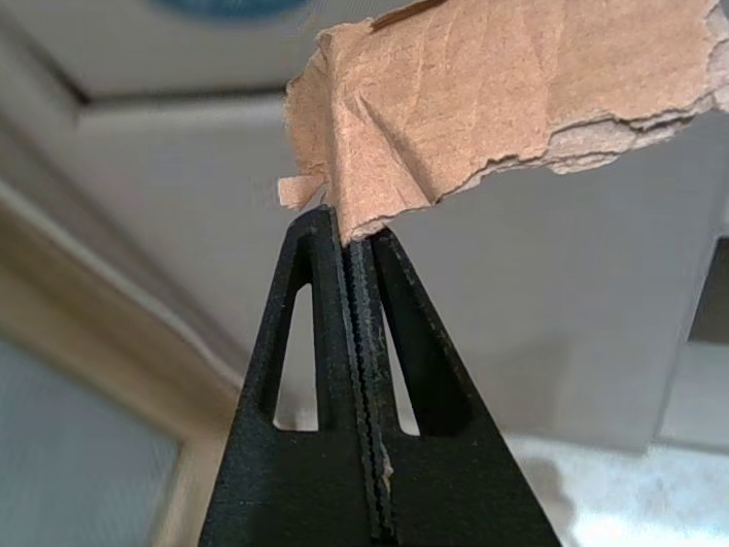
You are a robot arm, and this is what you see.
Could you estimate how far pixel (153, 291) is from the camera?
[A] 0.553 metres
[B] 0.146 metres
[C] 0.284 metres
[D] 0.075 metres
A
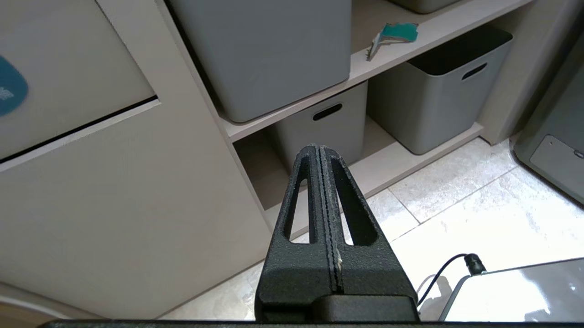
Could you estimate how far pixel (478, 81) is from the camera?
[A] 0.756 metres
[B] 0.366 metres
A
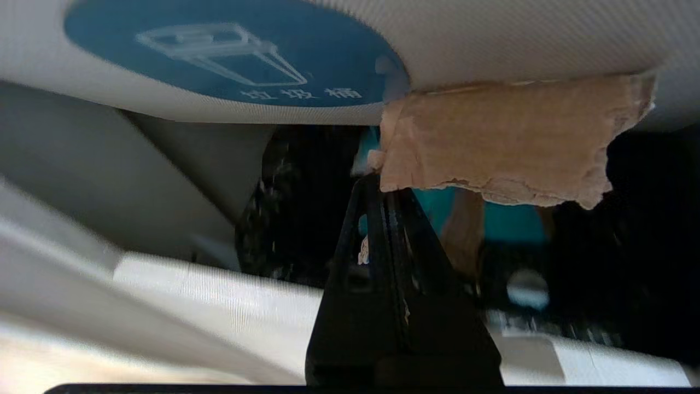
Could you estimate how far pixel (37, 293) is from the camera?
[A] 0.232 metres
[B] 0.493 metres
A
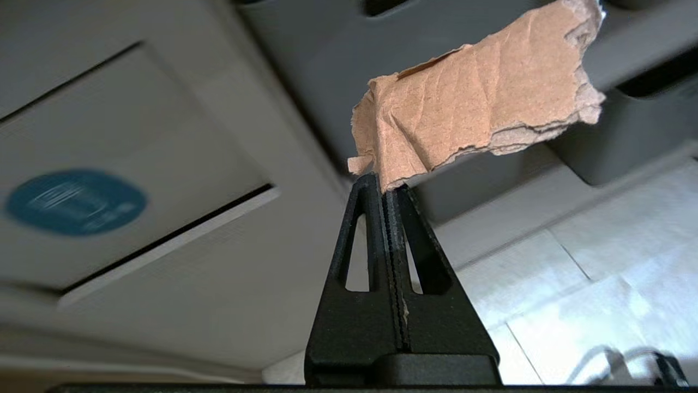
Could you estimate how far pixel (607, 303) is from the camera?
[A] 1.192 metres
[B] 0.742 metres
B
